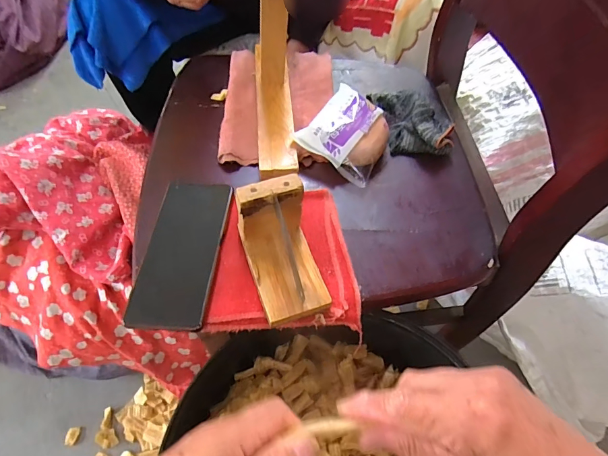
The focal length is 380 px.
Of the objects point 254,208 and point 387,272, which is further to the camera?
point 387,272

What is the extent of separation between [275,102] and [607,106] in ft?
1.154

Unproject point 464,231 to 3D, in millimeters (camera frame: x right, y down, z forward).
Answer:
(178, 4, 423)

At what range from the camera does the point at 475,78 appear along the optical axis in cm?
74.1

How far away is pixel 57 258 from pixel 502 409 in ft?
2.056

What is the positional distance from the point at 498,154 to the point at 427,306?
371mm

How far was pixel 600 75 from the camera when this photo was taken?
0.315m

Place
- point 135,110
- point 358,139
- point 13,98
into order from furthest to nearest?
point 13,98, point 135,110, point 358,139

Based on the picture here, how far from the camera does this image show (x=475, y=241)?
0.416m

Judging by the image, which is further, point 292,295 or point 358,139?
point 358,139

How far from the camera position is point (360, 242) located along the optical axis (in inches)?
16.09

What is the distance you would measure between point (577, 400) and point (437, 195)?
0.451m

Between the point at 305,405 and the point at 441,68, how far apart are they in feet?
1.659

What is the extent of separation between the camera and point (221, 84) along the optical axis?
55.8cm

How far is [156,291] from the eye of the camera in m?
0.372

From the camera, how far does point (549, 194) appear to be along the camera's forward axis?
331 millimetres

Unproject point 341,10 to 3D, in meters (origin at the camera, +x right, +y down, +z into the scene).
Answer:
(0.072, -0.417, 0.735)

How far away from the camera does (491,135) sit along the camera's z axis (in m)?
0.631

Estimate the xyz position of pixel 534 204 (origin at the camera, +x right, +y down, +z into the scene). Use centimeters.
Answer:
(20.7, -2.1, 34.4)

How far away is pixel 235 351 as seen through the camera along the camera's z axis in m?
0.436

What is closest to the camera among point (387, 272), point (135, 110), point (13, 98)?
point (387, 272)

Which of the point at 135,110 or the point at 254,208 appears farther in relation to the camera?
the point at 135,110

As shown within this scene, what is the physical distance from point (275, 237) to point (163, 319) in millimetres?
131
